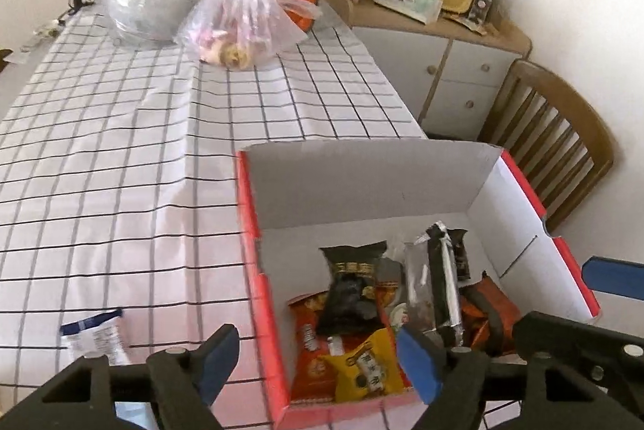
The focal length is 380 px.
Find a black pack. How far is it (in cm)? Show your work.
Position in the image: (350, 289)
Edge pixels: (349, 334), (353, 247)
Apparent size = √((353 − 349)² + (334 − 247)²) = 87 px
Physical size ≈ 7.1 cm
Depth = focal length × physical size / apparent size = 380 × 7.1 / 87 = 31.0 cm
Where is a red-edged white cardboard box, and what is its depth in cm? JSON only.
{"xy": [373, 189], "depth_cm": 37.5}
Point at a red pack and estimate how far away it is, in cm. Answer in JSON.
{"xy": [307, 344], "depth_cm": 29.0}
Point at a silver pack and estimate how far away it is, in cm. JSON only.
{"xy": [428, 289], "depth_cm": 32.7}
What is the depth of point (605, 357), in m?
0.086
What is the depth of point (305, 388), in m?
0.276
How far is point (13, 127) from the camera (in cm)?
42.4
